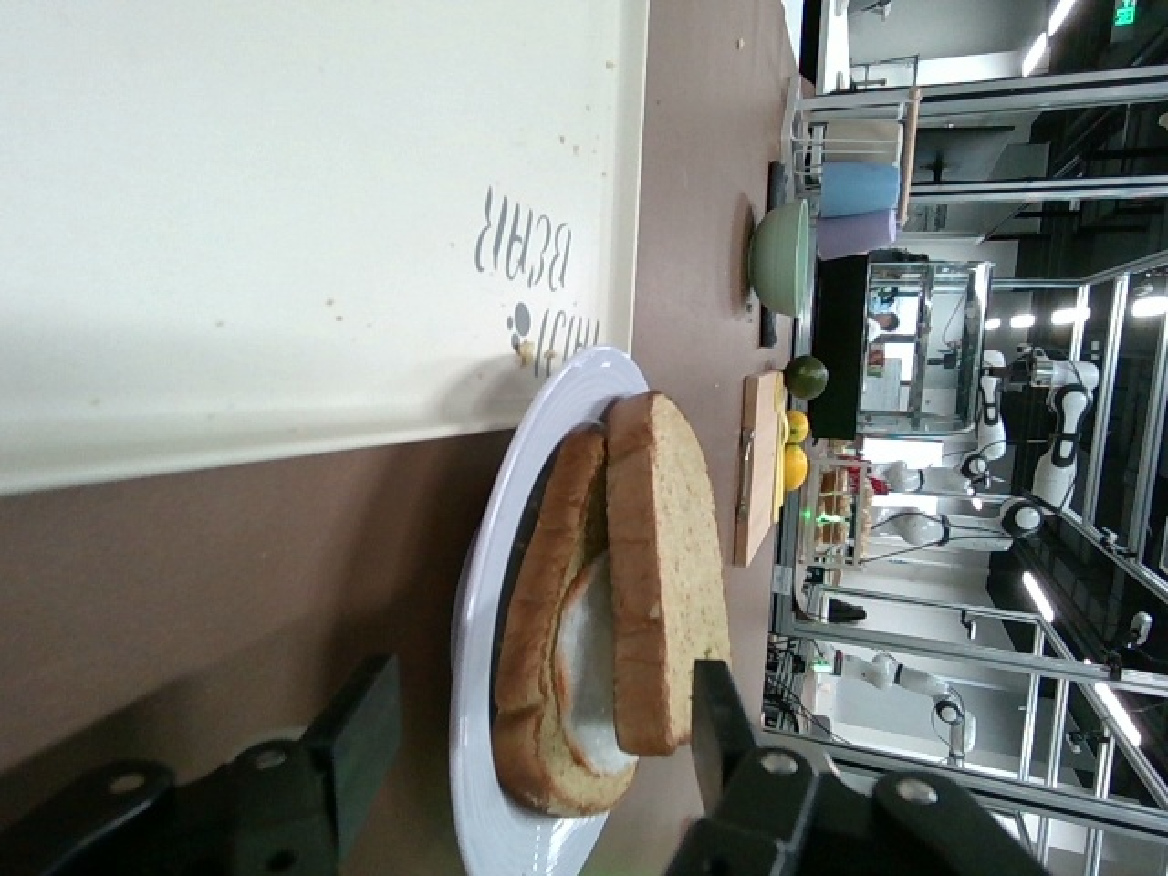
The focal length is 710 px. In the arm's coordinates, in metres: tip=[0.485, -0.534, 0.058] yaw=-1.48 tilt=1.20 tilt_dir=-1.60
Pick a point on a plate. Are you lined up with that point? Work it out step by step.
Plate: pixel (504, 838)
Where the gripper would land if it went straight down: (322, 666)
Error right in the picture ≈ 0.043 m
Error up in the picture ≈ -0.080 m
Picture right, in the arm's axes = (cos(yaw), sin(yaw)) = (cos(-1.48), sin(-1.48)) = (0.091, -0.996)
Picture up, in the arm's axes = (-sin(yaw), cos(yaw)) = (0.996, 0.091)
Move = error right × picture right + error up × picture up = 0.043 × (0.091, -0.996) + (-0.080) × (0.996, 0.091) = (-0.076, -0.050) m
Goal = tip + move = (0.485, -0.534) + (-0.076, -0.050) = (0.409, -0.584) m
Length of the move = √((-0.076)² + (-0.050)²) = 0.091 m
Lined up (within 0.02 m)? 0.091 ≥ 0.02, so no
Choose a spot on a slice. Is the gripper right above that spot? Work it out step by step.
Slice: pixel (663, 528)
Where the gripper would land if it went straight down: (322, 666)
Error right in the picture ≈ 0.114 m
Error up in the picture ≈ 0.009 m
Picture right, in the arm's axes = (cos(yaw), sin(yaw)) = (cos(-1.48), sin(-1.48)) = (0.091, -0.996)
Picture up, in the arm's axes = (-sin(yaw), cos(yaw)) = (0.996, 0.091)
Move = error right × picture right + error up × picture up = 0.114 × (0.091, -0.996) + 0.009 × (0.996, 0.091) = (0.019, -0.113) m
Goal = tip + move = (0.485, -0.534) + (0.019, -0.113) = (0.504, -0.647) m
Length of the move = √(0.019² + (-0.113)²) = 0.115 m
Lined up (within 0.02 m)? 0.115 ≥ 0.02, so no
